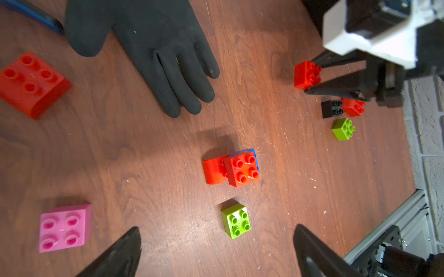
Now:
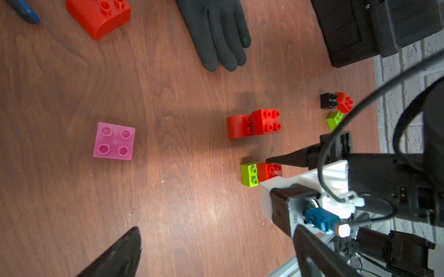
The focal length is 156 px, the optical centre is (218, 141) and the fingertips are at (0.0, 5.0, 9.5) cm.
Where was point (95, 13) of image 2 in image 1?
[24, 96]
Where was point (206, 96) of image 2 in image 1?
[174, 144]
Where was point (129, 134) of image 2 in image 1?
[78, 218]
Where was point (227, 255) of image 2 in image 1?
out of view
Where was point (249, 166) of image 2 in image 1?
[228, 216]
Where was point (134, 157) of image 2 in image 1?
[94, 233]
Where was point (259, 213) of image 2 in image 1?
[252, 257]
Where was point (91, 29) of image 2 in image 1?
[25, 111]
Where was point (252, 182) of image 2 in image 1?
[233, 233]
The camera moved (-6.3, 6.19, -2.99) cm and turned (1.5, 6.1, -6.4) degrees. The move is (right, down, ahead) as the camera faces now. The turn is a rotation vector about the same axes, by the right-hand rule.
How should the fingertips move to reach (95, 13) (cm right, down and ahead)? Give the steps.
In image 1: (24, 96)
Lens distortion: small
Corrected for the turn = (24, 96) rotated by (-1.5, -6.1, 6.4) degrees = (-15, 68)
Shift in x = -15 - 95 = -110 px
Pixels from centre = -15 - 218 = -233 px
Depth = (focal length * move right - pixels from centre * move ahead) / shift = (156 * (-6.3) - (-233) * (-2.99)) / (-110) = (-982.8 - 696.67) / (-110) = -1679.47 / (-110) = 15.3 cm
Right of the camera ~ -12.2 cm
Down from the camera ~ -11.8 cm
From the fingertips = (right, down, depth) - fingertips = (-12.2, -11.8, 15.3) - (0.0, 5.0, 9.5) = (-12.2, -16.8, 5.8) cm
Between the fingers? no
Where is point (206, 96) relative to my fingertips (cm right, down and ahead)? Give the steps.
In image 1: (174, 144)
Lens distortion: small
Corrected for the turn = (174, 144) rotated by (-1.5, -6.1, 6.4) degrees = (155, 142)
Shift in x = 155 - 206 = -51 px
Pixels from centre = 155 - 218 = -63 px
Depth = (focal length * move right - pixels from centre * move ahead) / shift = (156 * (-6.3) - (-63) * (-2.99)) / (-51) = (-982.8 - 188.37) / (-51) = -1171.17 / (-51) = 23.0 cm
Right of the camera ~ -1.8 cm
Down from the camera ~ -6.1 cm
From the fingertips = (right, down, depth) - fingertips = (-1.8, -6.1, 23.0) - (0.0, 5.0, 9.5) = (-1.8, -11.1, 13.5) cm
Between the fingers? no
